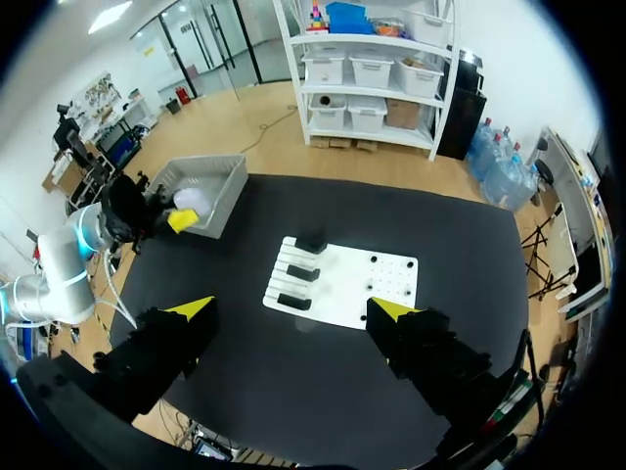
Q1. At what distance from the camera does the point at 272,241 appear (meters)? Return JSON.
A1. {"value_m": 0.467}

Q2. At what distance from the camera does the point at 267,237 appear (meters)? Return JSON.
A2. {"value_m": 0.474}

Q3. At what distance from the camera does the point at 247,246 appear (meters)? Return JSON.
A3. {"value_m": 0.470}

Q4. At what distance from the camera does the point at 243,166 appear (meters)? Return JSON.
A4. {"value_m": 0.544}

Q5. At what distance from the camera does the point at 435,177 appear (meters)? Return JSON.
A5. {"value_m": 1.380}

